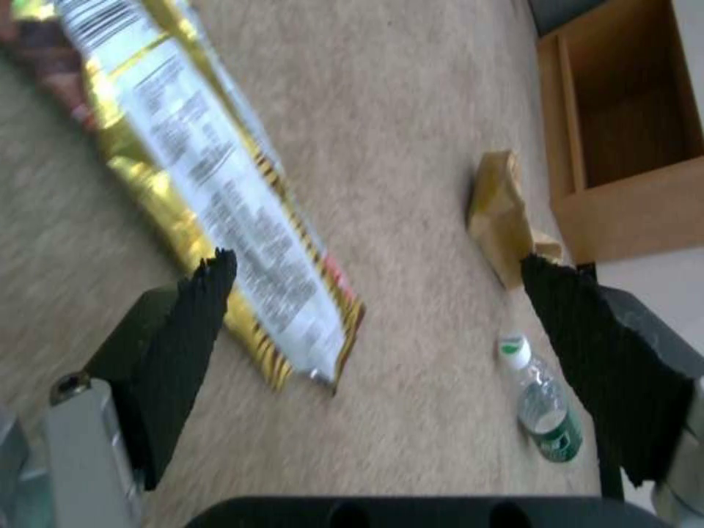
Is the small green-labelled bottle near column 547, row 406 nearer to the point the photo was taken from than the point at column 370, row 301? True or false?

false

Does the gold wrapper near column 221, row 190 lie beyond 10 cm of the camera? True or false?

true

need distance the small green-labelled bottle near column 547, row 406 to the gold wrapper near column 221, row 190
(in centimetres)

43.9 cm

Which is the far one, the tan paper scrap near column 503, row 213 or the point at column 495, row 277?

the point at column 495, row 277

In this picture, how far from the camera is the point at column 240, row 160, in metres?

0.152 m

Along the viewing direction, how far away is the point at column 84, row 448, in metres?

0.058 m

